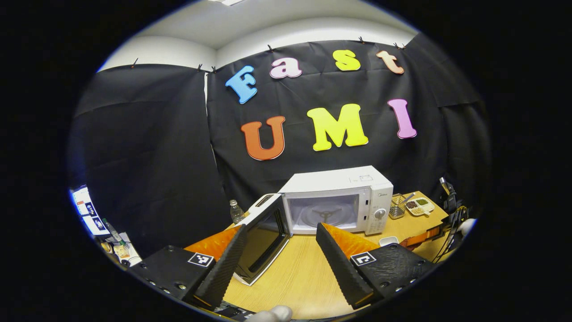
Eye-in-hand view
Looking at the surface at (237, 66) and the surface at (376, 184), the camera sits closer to the surface at (376, 184).
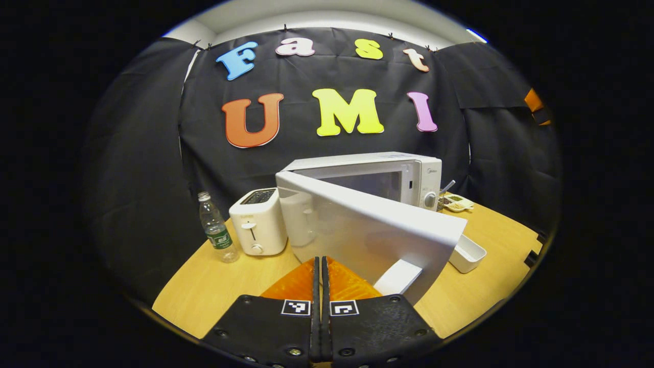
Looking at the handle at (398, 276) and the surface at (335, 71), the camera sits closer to the handle at (398, 276).
